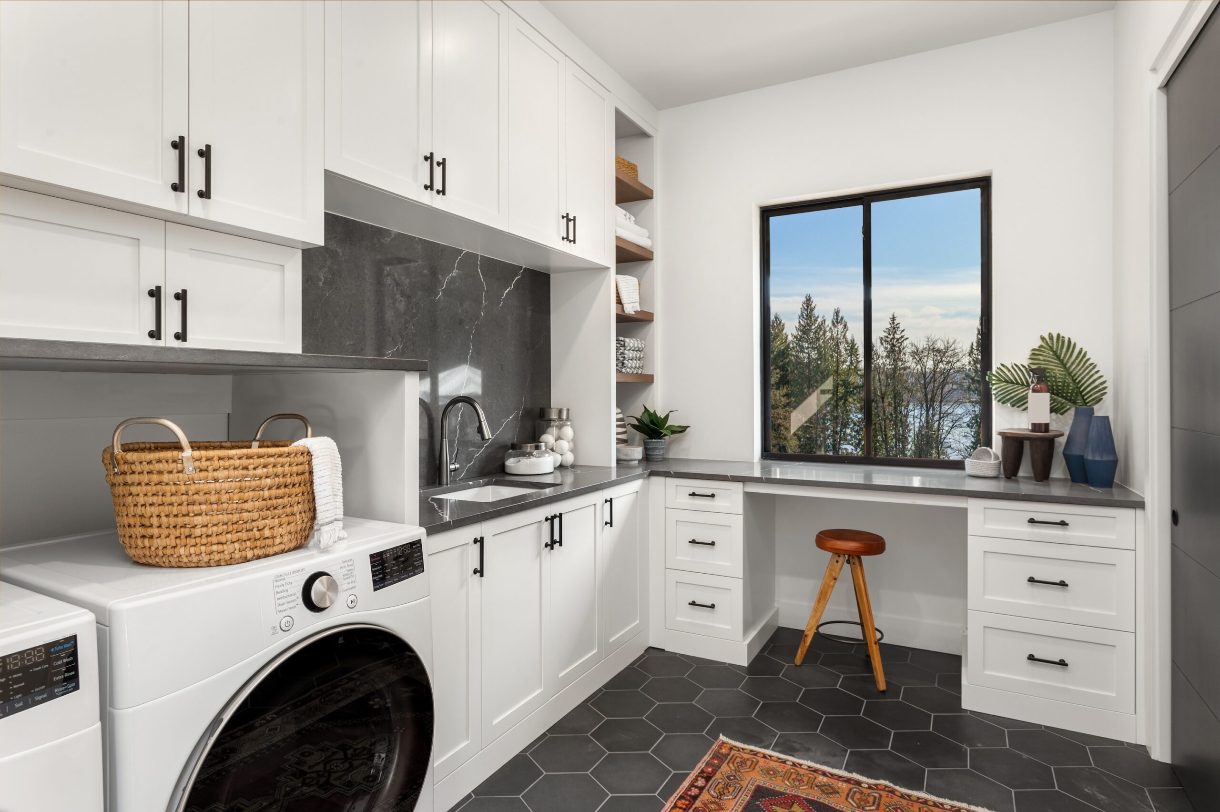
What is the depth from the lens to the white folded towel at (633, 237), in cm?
348.2
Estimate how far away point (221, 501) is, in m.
1.20
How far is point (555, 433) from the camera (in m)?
3.19
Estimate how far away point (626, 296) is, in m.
3.39
